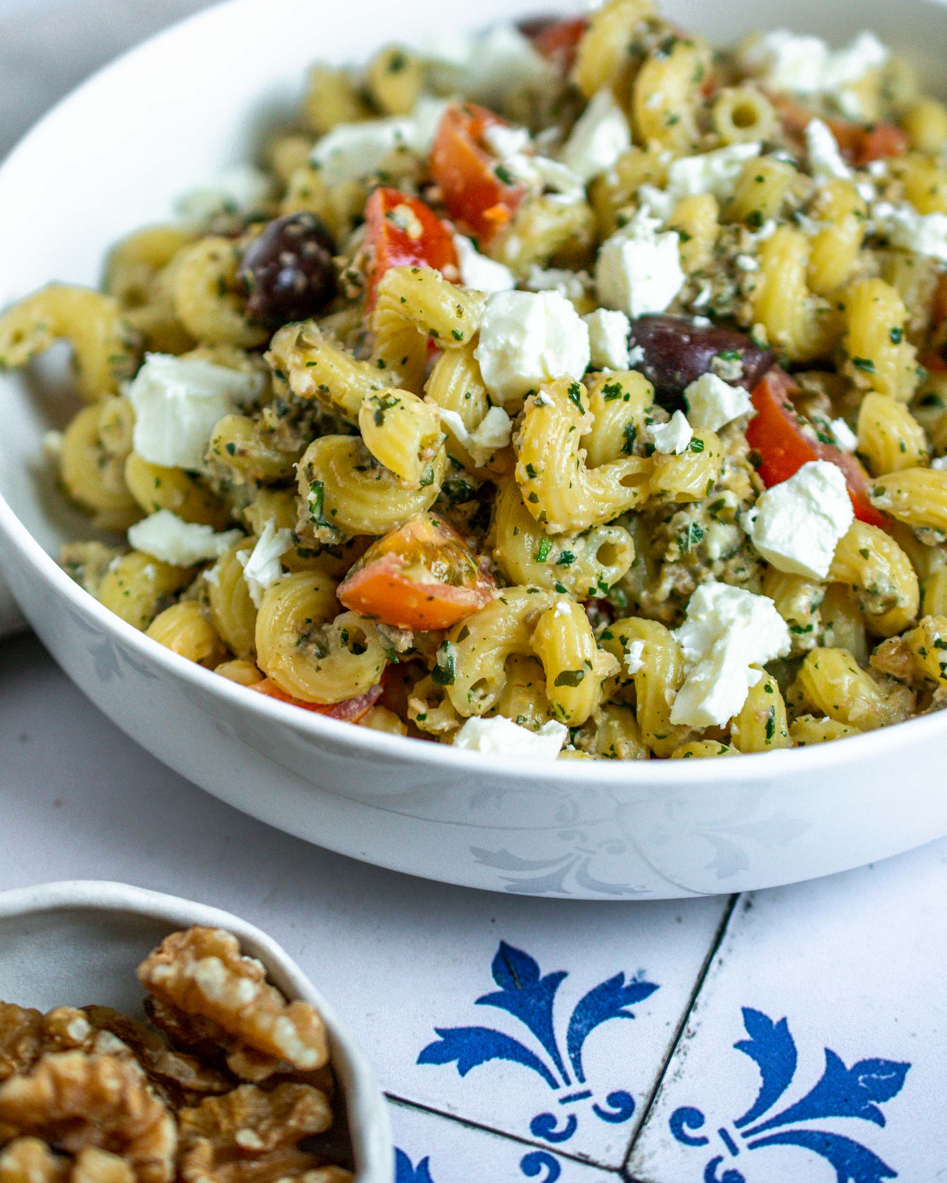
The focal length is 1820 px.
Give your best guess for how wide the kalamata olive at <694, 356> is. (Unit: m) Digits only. 0.015
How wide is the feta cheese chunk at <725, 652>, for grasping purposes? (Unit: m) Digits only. 0.019
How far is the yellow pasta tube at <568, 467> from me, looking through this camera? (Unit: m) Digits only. 0.300
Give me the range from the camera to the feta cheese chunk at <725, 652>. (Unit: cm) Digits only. 30.3
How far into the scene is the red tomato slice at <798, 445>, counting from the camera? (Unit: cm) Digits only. 32.1
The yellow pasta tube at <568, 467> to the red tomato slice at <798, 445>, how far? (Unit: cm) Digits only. 4.7
